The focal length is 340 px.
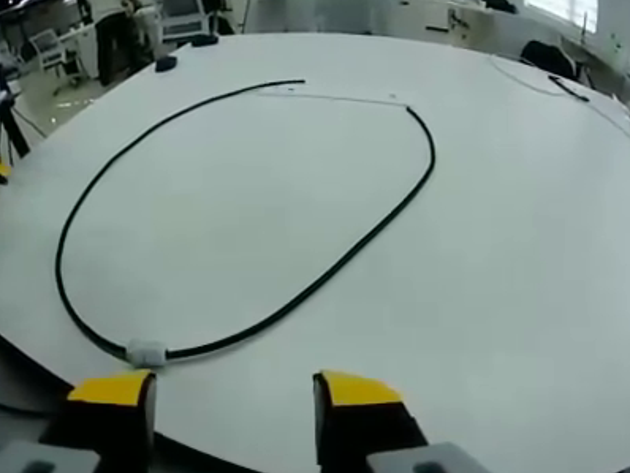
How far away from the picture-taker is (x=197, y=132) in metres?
0.491

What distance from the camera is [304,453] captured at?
0.190m

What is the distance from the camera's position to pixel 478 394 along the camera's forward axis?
0.709 feet

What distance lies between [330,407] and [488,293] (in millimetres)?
250

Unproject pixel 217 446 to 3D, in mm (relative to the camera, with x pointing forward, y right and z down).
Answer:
(188, -58, 145)

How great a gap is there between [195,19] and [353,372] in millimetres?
3148

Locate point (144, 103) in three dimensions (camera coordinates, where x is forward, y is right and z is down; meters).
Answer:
(0.604, -0.350, -0.288)

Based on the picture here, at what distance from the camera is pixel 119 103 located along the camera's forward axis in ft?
2.049

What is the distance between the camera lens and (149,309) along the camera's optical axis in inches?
10.41

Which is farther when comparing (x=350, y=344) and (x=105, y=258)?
(x=105, y=258)

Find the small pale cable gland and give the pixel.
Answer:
(144, 355)

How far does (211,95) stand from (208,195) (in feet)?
1.095

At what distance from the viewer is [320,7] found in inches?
45.91

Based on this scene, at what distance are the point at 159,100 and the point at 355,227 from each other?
531 mm

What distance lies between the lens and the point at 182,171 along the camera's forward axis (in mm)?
414

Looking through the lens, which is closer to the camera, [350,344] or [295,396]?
[295,396]

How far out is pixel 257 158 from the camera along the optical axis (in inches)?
16.83

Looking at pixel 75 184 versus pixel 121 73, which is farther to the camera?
pixel 121 73
